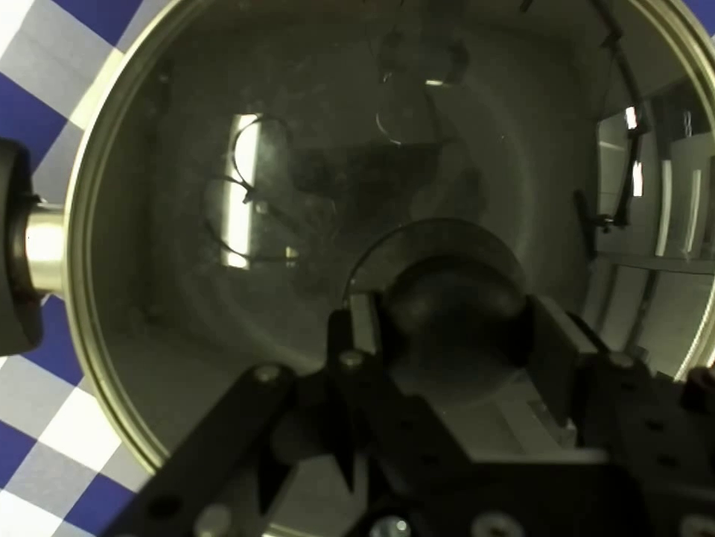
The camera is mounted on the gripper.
| closest to lens, the spot at pixel (405, 457) or the spot at pixel (525, 365) | The spot at pixel (405, 457). |
| the spot at pixel (531, 488) depth value | 9.1 centimetres. |
| measured depth of the spot at pixel (530, 477) | 9.4 centimetres. |
| farther target (the spot at pixel (290, 435), the spot at pixel (360, 321)) | The spot at pixel (360, 321). |
| the spot at pixel (445, 321) observed depth | 15.0 centimetres. |
